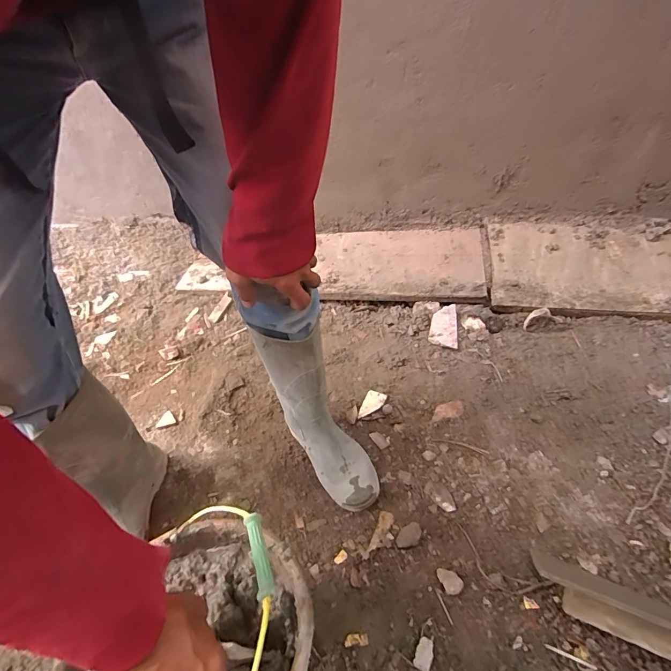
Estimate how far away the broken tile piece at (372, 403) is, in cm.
91.4
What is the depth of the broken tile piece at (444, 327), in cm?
103.5
